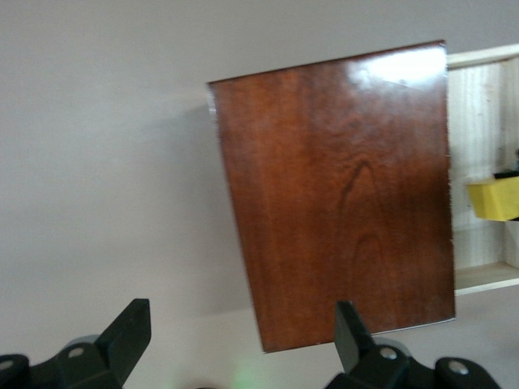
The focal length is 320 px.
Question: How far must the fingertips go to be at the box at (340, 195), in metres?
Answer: About 0.23 metres.

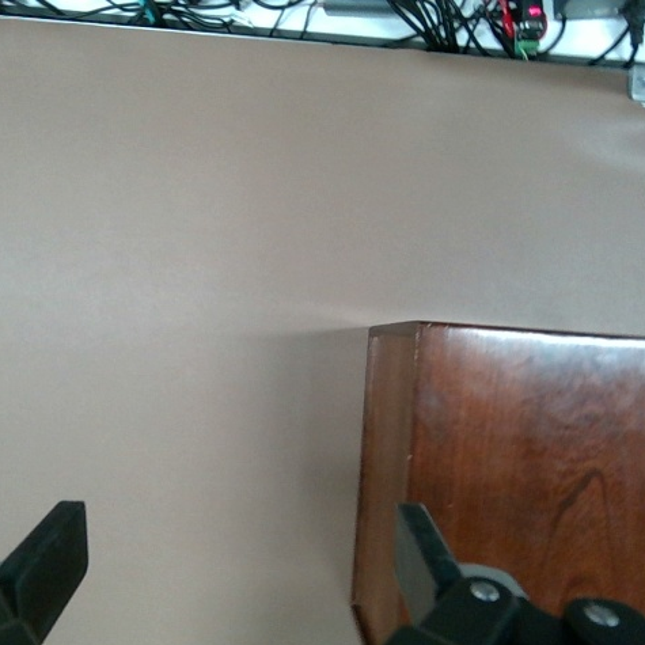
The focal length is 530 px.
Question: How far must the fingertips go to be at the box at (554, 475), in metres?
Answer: About 0.37 metres.

